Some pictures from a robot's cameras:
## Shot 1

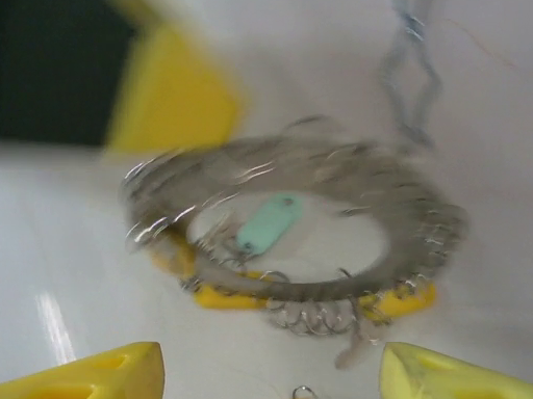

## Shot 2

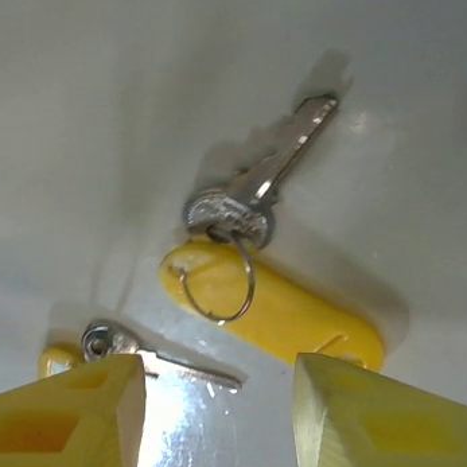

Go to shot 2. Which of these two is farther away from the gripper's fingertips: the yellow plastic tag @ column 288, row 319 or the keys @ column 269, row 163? keys
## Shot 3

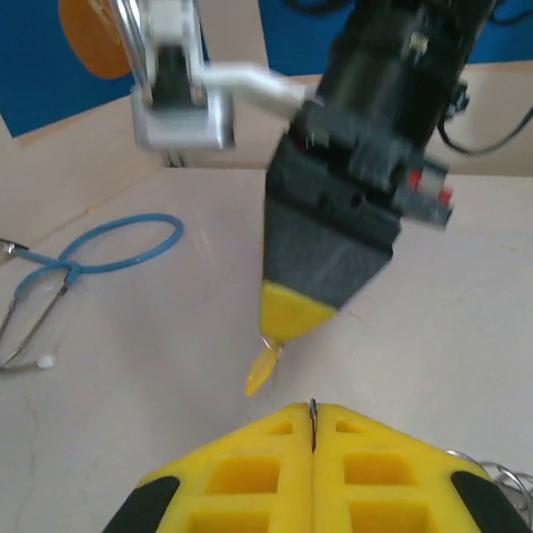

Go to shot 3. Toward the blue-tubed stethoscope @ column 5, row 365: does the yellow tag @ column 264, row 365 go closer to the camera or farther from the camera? farther
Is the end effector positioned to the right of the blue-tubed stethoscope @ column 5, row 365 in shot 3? Yes.
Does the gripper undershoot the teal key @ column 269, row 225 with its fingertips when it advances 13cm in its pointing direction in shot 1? Yes.
